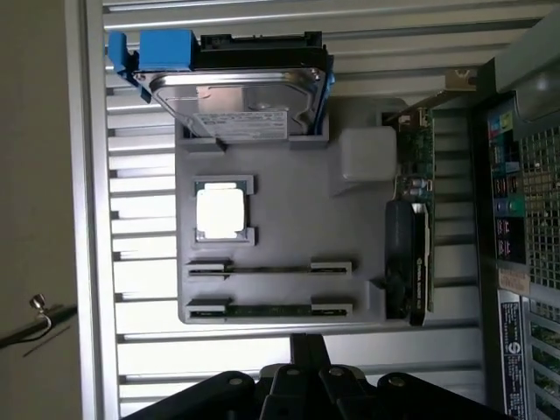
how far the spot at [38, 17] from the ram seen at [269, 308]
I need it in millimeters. My estimate is 1496 mm.
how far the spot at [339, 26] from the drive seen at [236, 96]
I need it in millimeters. My estimate is 194 mm.
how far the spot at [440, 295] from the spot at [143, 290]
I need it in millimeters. My estimate is 282 mm.
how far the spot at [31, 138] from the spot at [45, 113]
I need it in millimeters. My estimate is 107 mm.
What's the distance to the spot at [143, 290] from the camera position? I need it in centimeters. The spot at [143, 290] sits about 33.0 cm away.
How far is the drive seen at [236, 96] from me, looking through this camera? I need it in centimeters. 19.7 cm or so.
